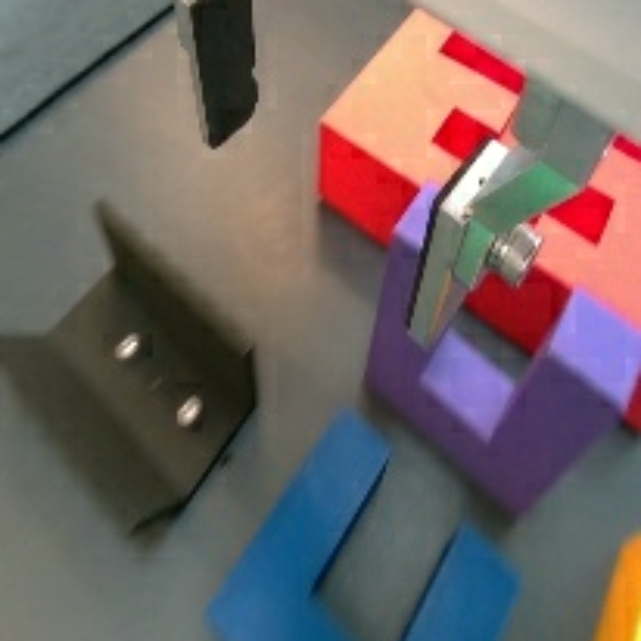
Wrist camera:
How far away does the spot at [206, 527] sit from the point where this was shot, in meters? 0.249 meters
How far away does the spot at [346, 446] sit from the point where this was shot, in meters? 0.240 meters
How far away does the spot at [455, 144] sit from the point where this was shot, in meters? 0.333 meters
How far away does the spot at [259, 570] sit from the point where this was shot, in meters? 0.214 meters
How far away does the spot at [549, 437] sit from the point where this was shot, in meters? 0.211 meters
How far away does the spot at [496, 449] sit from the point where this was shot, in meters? 0.241 meters
